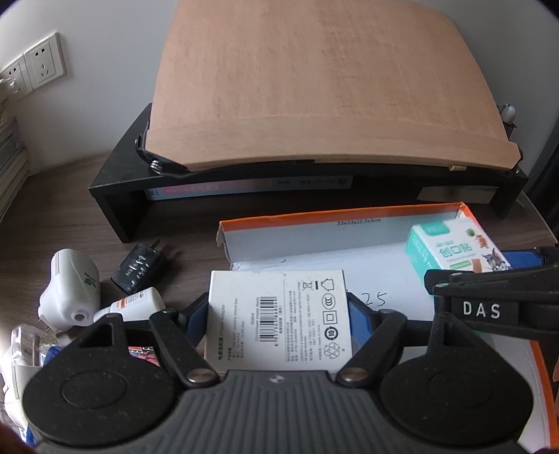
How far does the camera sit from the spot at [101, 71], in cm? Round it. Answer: About 26 cm
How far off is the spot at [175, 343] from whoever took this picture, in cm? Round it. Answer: About 8 cm
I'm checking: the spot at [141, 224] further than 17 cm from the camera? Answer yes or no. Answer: Yes
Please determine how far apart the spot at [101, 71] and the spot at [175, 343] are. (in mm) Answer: About 412 mm
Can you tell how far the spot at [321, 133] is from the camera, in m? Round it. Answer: About 0.17 m
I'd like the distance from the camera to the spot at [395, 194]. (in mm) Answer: About 279 mm
